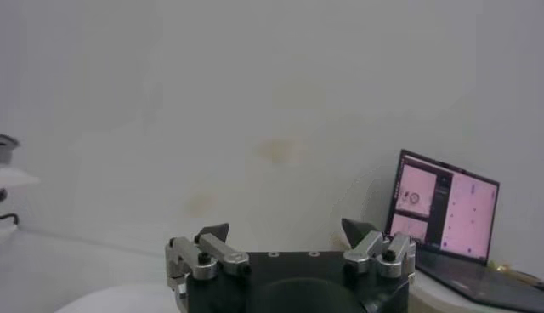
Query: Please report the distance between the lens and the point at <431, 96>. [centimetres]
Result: Approx. 84.3 centimetres.
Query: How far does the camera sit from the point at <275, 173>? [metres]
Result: Approx. 0.737 metres.
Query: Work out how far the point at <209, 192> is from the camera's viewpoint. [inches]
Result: Approx. 27.5 inches.
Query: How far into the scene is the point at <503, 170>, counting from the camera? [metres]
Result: Approx. 0.919 metres.
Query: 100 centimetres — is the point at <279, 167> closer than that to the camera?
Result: Yes.
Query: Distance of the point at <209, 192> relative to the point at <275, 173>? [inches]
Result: Approx. 6.9 inches.
